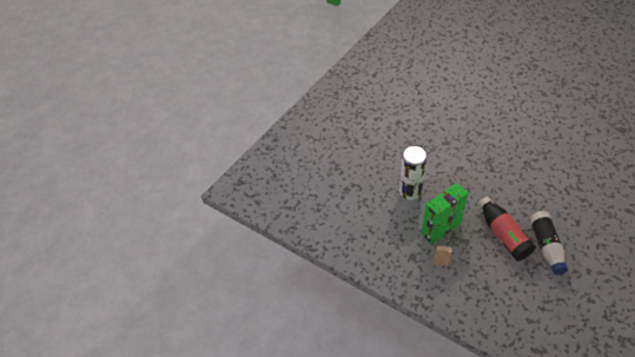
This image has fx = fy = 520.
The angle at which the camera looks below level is 50°.
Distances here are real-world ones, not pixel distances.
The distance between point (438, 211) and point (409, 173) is 12.6 centimeters.
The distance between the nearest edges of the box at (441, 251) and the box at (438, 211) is 3.6 centimeters.
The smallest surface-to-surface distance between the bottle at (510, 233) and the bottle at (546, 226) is 1.4 centimeters.
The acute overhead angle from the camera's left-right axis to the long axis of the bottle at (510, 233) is 66°.
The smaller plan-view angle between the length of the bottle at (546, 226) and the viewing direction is 3°.
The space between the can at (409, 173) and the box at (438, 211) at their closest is 7.6 centimeters.
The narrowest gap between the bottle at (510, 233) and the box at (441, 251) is 11.8 centimeters.
